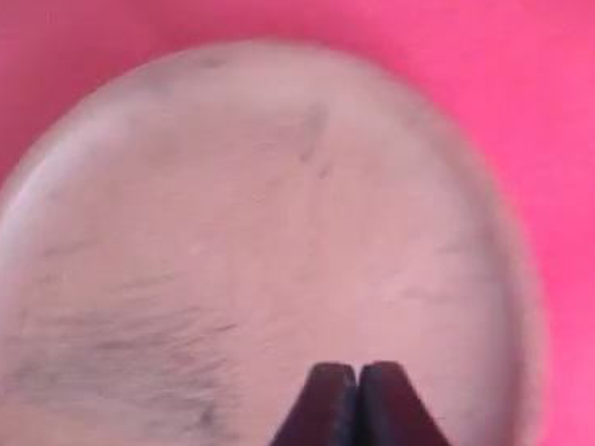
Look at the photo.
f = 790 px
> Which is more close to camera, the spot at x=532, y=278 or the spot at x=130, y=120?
spot at x=532, y=278
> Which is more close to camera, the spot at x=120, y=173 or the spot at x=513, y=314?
spot at x=513, y=314
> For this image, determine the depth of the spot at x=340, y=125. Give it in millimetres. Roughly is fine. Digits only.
193
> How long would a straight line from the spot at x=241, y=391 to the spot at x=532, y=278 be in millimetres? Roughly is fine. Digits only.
75
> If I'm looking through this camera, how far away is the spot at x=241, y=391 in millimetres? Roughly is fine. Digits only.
197
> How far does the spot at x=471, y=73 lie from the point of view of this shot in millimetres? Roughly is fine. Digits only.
189
